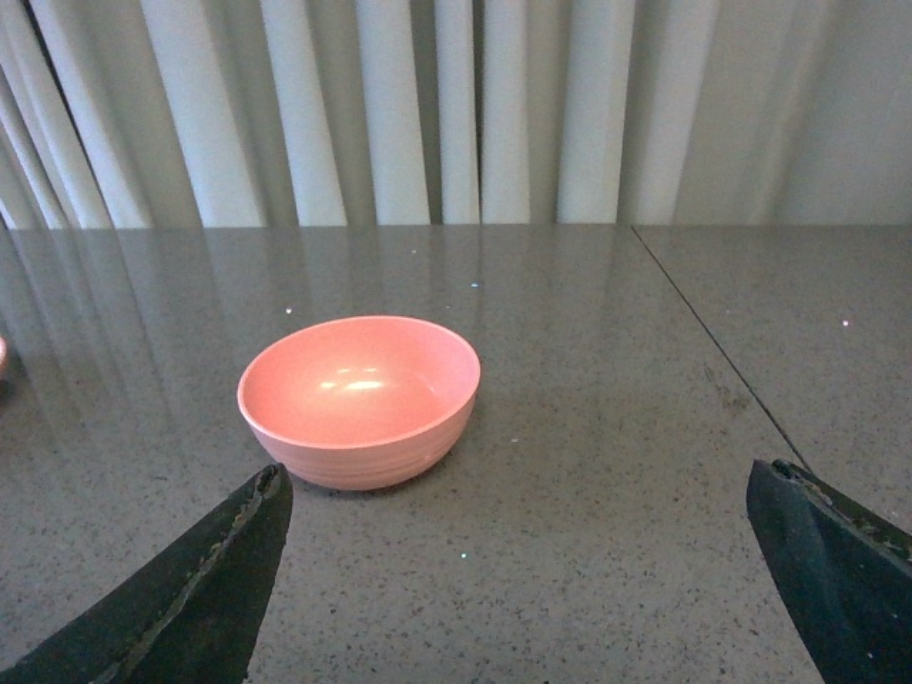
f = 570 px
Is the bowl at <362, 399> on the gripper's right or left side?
From what I can see, left.
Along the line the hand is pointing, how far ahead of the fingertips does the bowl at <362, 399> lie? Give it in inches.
9.8 inches forward.
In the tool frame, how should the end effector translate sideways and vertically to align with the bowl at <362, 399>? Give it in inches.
Move 2.9 inches left and 6.2 inches down.
